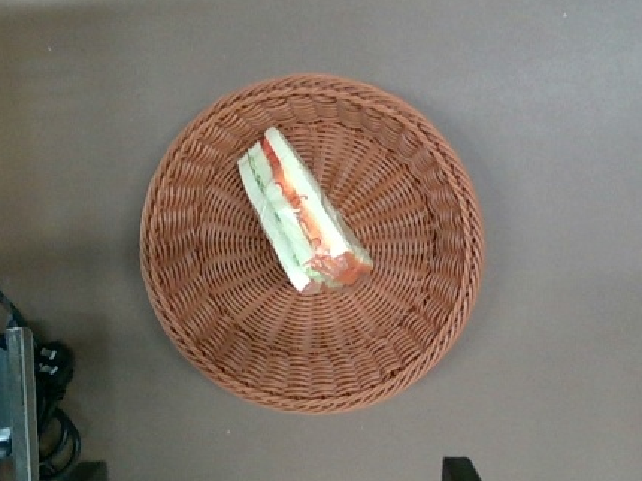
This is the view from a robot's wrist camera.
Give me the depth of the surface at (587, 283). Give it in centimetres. It's roughly 53.4 centimetres from the lens.
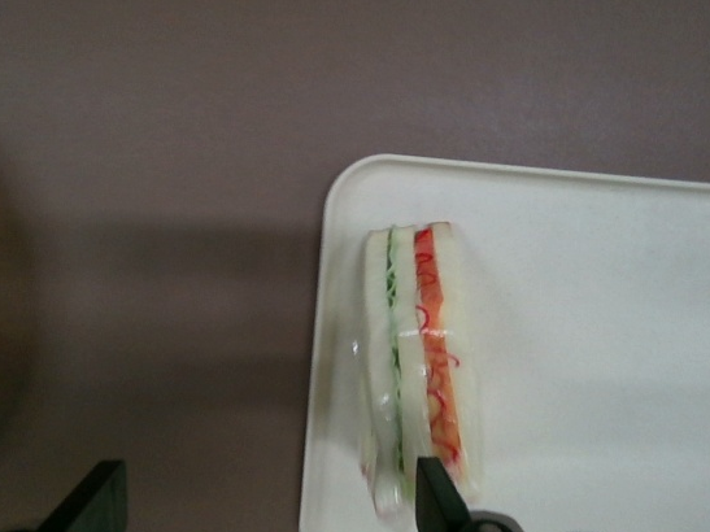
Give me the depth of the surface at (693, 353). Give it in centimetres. It's roughly 29.9 centimetres from the lens.
